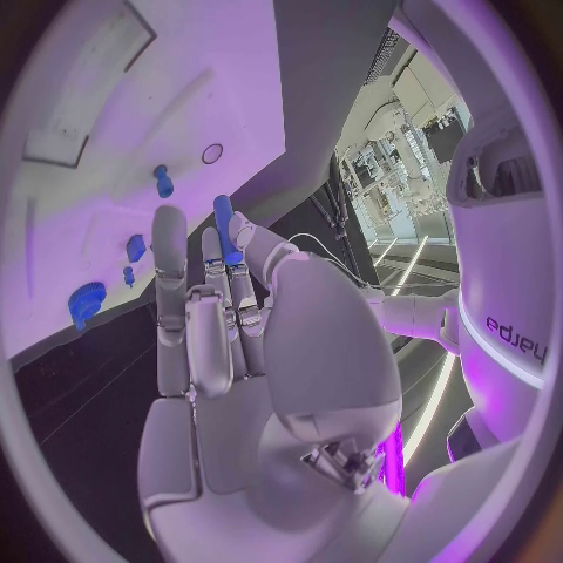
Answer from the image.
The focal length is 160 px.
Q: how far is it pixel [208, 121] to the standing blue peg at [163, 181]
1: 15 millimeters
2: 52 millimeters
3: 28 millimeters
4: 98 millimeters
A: 2
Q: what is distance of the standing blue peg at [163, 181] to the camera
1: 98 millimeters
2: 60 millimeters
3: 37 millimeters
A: 1
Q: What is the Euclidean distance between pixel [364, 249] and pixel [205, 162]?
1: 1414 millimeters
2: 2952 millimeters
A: 1
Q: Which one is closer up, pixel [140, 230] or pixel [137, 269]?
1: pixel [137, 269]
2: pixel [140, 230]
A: 2
